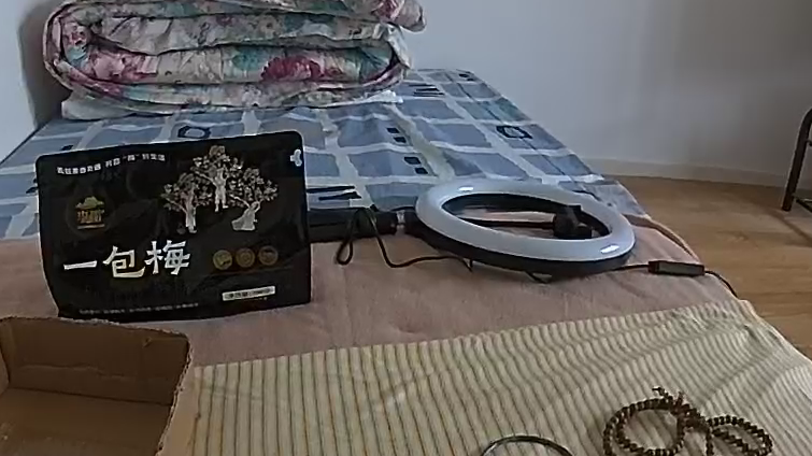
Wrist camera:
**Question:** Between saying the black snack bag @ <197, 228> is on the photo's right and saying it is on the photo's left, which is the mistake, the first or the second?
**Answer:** The first

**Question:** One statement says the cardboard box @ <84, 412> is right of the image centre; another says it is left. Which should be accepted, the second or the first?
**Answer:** The second

